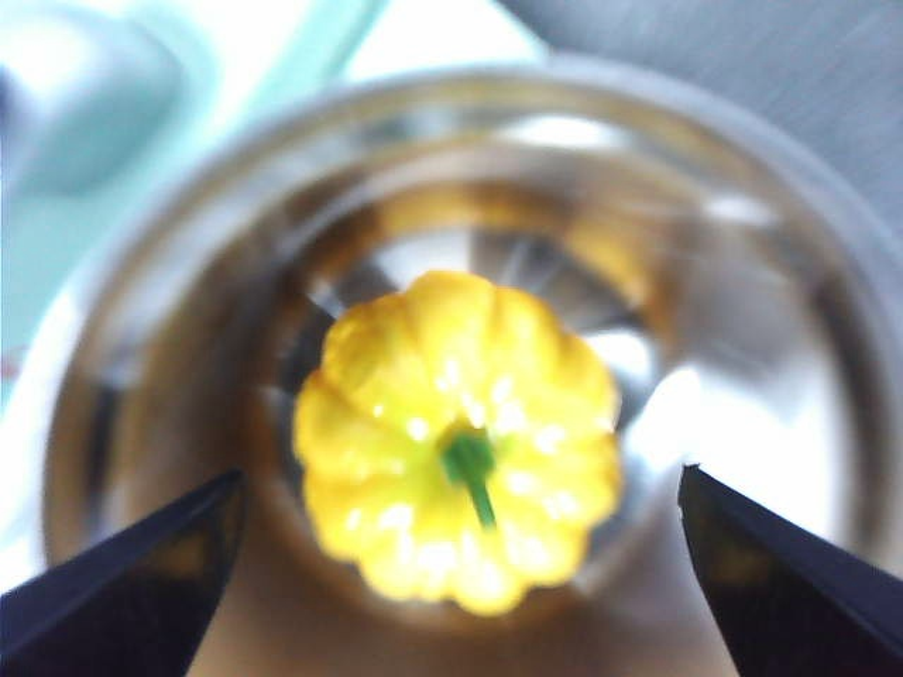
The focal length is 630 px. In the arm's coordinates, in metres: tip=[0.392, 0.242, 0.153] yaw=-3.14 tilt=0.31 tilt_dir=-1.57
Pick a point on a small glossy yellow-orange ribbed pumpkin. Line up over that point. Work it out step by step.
Small glossy yellow-orange ribbed pumpkin: pixel (460, 433)
Spot straight below the gripper: (466, 470)
Offset right in the image ≈ -0.001 m
Offset up in the image ≈ 0.008 m
Image right, in the arm's axes = (cos(yaw), sin(yaw)) = (cos(-3.14), sin(-3.14)) = (-1.000, -0.002)
Image up, in the arm's axes = (-sin(yaw), cos(yaw)) = (0.002, -1.000)
Move = offset right * image right + offset up * image up = -0.001 * (-1.000, -0.002) + 0.008 * (0.002, -1.000) = (0.001, -0.008) m
New position = tip + move = (0.392, 0.242) + (0.001, -0.008) = (0.393, 0.234) m
Length of the move = sqrt(0.001^2 + (-0.008)^2) = 0.008 m
Already lined up (within 0.02 m)? 0.008 < 0.02, so yes
